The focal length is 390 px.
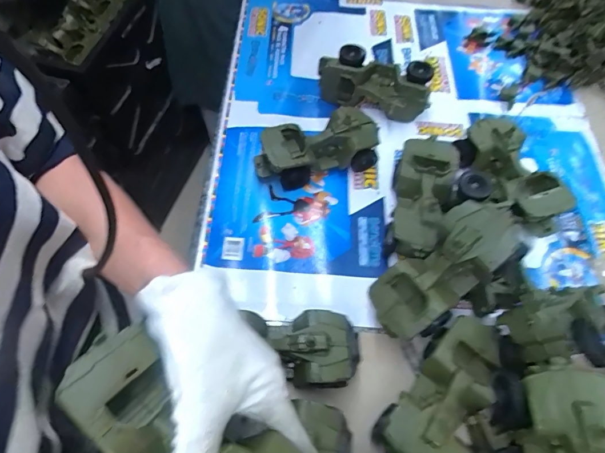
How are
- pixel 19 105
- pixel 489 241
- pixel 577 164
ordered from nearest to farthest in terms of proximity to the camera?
pixel 19 105 → pixel 489 241 → pixel 577 164

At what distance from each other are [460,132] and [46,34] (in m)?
0.87

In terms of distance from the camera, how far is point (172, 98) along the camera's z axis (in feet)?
3.74

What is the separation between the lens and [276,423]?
0.857 ft

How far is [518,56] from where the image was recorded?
77.2 centimetres

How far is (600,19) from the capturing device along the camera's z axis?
0.76m

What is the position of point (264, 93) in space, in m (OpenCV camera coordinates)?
(-0.070, -0.240, 0.702)

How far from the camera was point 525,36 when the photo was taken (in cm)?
77.2

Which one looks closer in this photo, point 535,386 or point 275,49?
point 535,386

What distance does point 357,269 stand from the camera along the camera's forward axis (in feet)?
1.81

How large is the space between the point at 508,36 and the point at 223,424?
0.86 m

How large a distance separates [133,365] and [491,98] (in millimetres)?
734

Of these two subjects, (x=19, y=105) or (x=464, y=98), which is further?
(x=464, y=98)

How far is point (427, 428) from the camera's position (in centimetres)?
39.5

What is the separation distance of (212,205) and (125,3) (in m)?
0.66

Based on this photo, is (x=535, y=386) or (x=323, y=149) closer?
(x=535, y=386)

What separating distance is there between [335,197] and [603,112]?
0.53m

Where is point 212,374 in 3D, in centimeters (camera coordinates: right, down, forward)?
(-5.5, 9.1, 23.6)

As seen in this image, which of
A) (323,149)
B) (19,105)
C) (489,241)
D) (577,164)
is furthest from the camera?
(577,164)

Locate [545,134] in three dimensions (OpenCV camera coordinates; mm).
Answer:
(410, -156, 691)

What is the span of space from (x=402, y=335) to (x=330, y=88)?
430 mm

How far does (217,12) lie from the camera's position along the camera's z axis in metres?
0.90

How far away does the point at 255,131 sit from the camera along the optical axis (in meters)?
0.65
